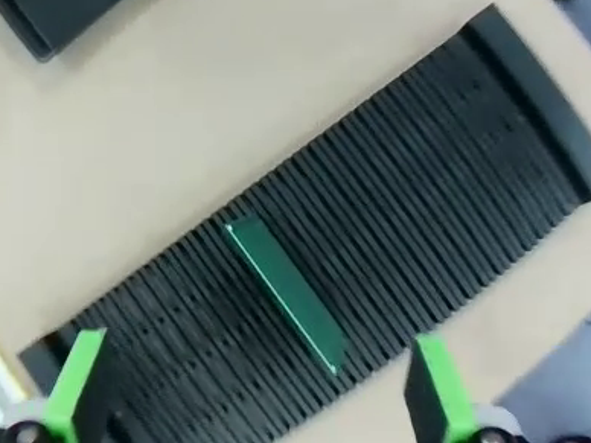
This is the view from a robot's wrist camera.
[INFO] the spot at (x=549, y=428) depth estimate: 135.7 cm.
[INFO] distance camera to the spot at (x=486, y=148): 42.5 cm.
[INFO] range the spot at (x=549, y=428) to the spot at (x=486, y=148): 126.8 cm.
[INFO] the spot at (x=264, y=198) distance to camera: 42.3 cm.
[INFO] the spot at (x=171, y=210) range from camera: 44.1 cm.
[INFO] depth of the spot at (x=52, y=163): 44.0 cm.
